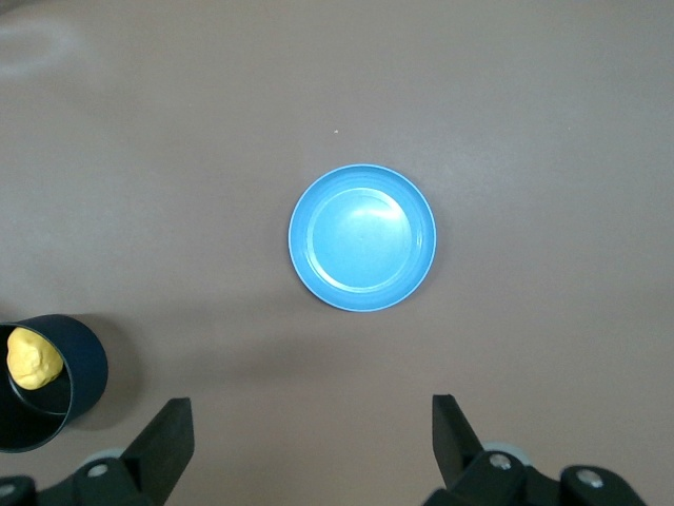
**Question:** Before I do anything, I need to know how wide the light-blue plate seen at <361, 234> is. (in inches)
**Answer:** 8 inches

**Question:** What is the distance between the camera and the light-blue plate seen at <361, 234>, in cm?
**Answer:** 56 centimetres

